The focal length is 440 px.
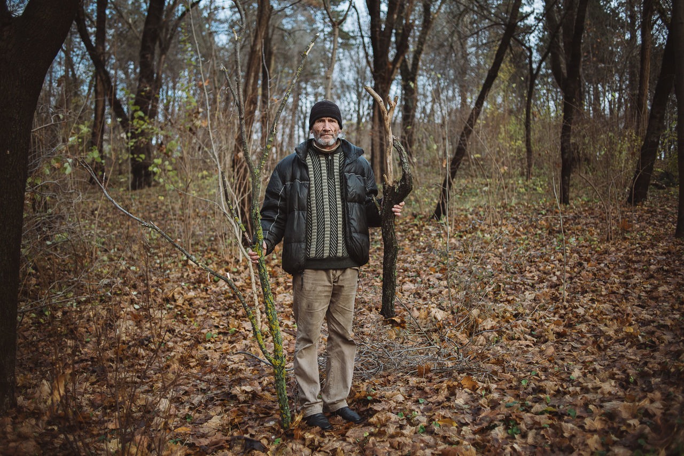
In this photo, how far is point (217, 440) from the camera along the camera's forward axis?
8.90 feet

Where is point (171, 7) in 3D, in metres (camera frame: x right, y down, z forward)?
(-5.29, -6.87, 13.73)

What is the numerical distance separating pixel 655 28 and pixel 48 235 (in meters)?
13.6

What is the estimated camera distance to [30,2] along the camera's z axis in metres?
2.90

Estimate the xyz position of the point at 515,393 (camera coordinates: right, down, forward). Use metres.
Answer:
(1.18, 1.13, 3.01)

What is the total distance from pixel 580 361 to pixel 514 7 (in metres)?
7.28

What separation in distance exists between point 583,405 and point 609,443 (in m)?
0.48

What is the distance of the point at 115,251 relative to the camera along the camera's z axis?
232 inches

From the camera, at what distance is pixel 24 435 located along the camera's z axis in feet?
8.02

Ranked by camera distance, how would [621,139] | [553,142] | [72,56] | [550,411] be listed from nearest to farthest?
[550,411] → [621,139] → [553,142] → [72,56]

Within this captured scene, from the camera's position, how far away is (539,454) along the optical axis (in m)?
2.26

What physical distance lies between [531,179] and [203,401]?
10253 millimetres

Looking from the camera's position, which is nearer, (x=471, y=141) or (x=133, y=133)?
(x=471, y=141)

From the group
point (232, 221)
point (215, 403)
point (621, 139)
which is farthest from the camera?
point (621, 139)

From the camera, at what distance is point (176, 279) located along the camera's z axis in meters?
6.32

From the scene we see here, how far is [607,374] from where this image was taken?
3.00 meters

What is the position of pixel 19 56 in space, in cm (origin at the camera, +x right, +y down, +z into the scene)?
(-207, -110, 283)

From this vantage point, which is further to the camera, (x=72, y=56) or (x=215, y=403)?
(x=72, y=56)

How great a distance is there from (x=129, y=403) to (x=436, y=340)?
264 cm

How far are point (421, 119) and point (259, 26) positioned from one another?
14.7ft

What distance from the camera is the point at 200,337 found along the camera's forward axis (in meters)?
4.69

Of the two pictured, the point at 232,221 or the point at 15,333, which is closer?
the point at 15,333

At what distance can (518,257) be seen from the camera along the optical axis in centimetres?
657
